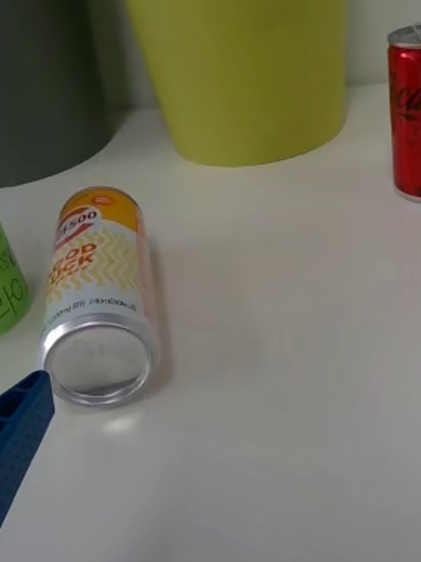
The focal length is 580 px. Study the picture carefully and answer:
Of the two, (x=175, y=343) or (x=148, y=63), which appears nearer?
(x=175, y=343)

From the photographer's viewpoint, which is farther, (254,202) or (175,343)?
(254,202)

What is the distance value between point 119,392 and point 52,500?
1.95 inches

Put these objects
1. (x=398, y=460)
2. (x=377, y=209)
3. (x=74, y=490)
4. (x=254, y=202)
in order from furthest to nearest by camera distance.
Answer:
(x=254, y=202), (x=377, y=209), (x=74, y=490), (x=398, y=460)

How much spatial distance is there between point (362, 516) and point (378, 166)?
0.920 ft

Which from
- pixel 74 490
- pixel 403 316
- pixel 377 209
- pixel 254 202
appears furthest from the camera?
pixel 254 202

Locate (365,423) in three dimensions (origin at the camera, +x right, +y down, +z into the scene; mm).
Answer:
(64, 58, 242)

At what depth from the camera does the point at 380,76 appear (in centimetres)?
57.2

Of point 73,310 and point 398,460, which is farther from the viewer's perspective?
point 73,310

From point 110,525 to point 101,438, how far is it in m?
0.043

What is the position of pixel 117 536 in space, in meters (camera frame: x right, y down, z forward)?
(-0.033, 0.092, 0.227)

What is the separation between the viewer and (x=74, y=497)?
24.4 cm

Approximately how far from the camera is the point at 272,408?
259 millimetres

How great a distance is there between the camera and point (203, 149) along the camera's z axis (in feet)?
1.542

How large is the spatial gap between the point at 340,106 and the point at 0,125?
0.285 m

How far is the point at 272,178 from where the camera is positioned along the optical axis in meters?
0.439

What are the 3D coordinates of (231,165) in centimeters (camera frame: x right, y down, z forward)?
(1.8, -9.5, 46.8)

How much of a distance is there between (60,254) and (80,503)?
0.123m

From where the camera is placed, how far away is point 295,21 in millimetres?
401

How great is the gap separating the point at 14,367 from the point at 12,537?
10.0 centimetres

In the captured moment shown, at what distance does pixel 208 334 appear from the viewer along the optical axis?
0.307 metres

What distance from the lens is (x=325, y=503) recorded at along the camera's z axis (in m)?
0.217

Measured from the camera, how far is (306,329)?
0.294m
